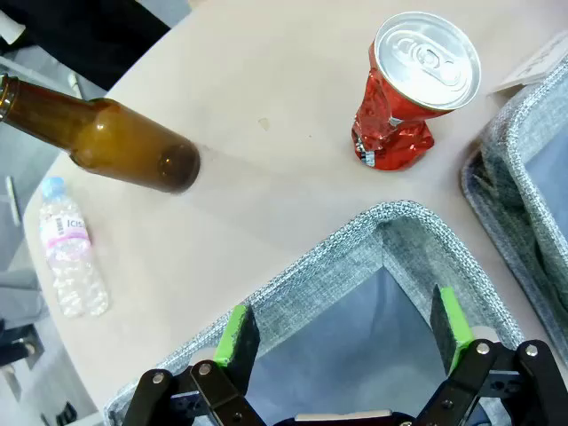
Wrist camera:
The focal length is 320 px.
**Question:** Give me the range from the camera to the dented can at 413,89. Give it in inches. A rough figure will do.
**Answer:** Close to 5in.

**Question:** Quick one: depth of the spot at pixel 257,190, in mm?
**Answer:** Depth: 271mm.

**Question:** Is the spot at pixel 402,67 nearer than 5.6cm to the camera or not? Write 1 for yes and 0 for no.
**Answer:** 0

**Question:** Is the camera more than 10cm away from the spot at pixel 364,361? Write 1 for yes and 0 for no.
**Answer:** 1

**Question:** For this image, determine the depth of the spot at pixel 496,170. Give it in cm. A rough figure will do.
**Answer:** The depth is 17cm.

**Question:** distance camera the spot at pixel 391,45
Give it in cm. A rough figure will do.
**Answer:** It's 13cm away.

